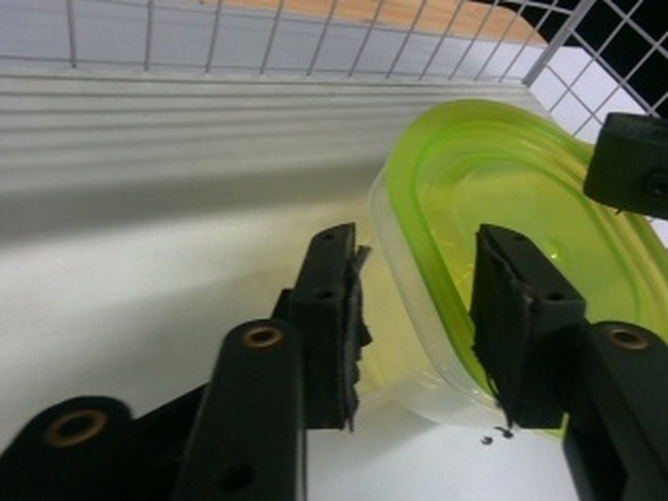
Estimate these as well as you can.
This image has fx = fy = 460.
1. Tell which is farther away: the tub @ (516, 195) or the point at (550, 91).
the point at (550, 91)
2. Seen from the camera, which is farther off, the point at (485, 187) or the point at (504, 242)?
the point at (485, 187)
3. the point at (489, 423) vs the point at (269, 144), which is further away
the point at (269, 144)
4. distance the point at (269, 144) and the tub @ (516, 195)
10.3 centimetres
5. Find the distance between the point at (305, 102) and the camera.
22.1 centimetres
6. Tell me how far into the scene the point at (402, 436) sits, measured from the camera.
15.8 centimetres
